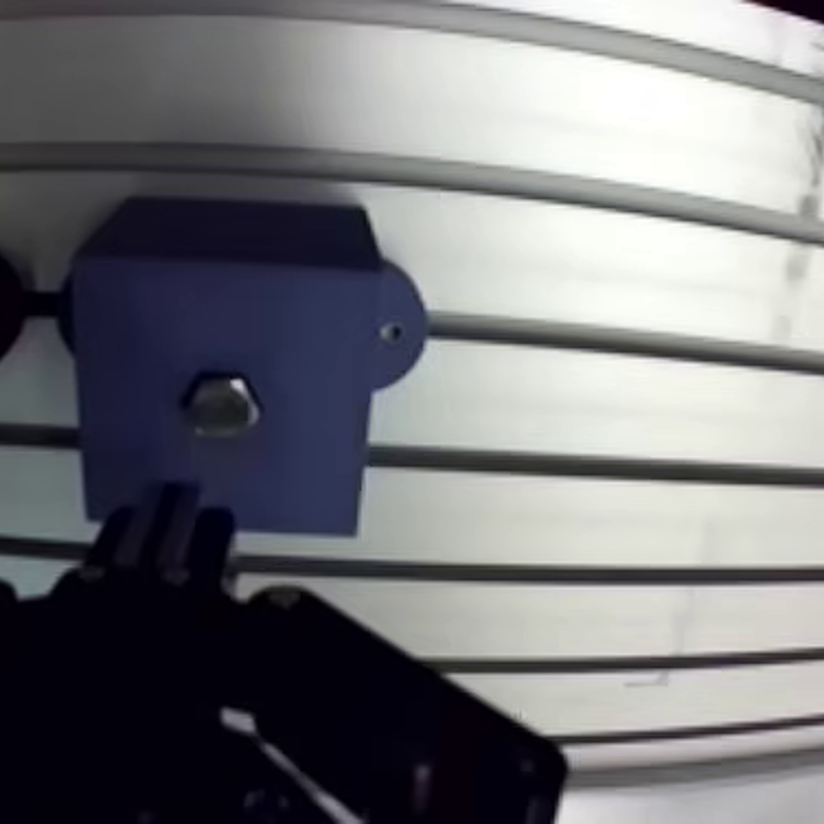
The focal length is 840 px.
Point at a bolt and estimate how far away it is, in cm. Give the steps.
Position in the image: (220, 408)
Edges: (185, 406), (257, 406)
Apparent size = 257 - 185 = 72 px
Real size ≈ 1.8 cm
Distance = focal length × real size / apparent size = 840 × 1.8 / 72 = 21.0 cm
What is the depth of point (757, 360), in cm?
28.5
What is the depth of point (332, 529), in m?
0.225
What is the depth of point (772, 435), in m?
0.295
